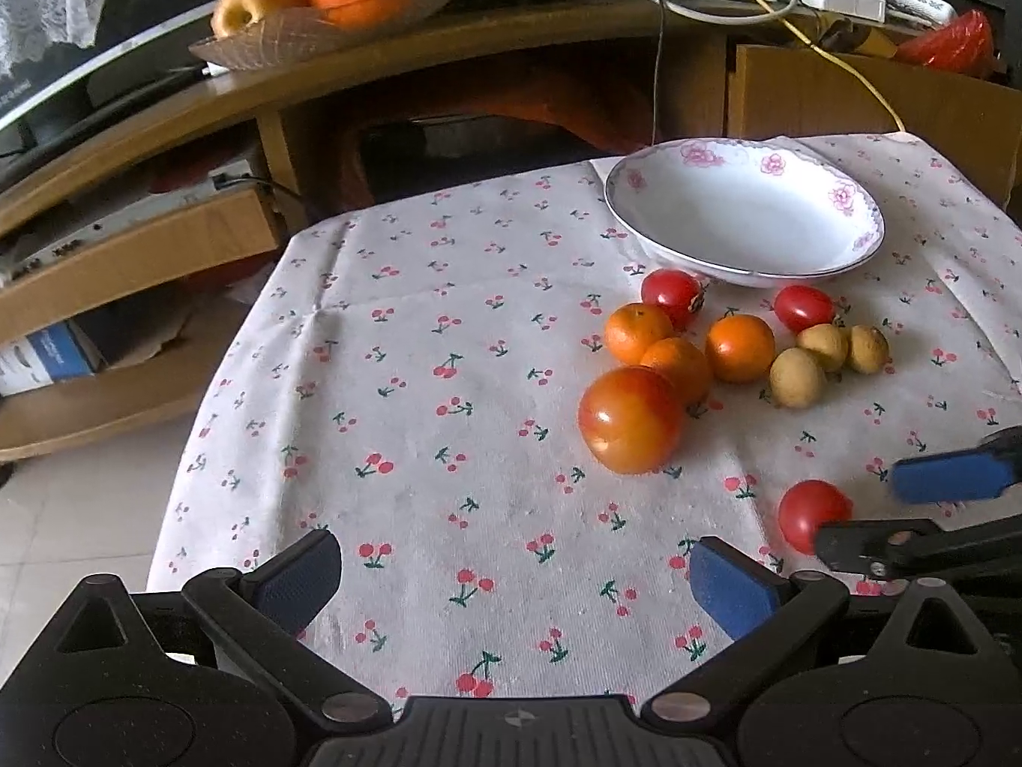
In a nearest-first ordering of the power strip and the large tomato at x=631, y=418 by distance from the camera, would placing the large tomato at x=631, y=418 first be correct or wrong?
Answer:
correct
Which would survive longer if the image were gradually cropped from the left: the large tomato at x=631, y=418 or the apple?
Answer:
the large tomato
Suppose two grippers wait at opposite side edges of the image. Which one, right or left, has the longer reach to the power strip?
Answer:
left
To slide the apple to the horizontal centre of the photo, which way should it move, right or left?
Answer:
right
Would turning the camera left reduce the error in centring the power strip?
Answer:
no
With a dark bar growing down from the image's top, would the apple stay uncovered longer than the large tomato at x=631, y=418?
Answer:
no
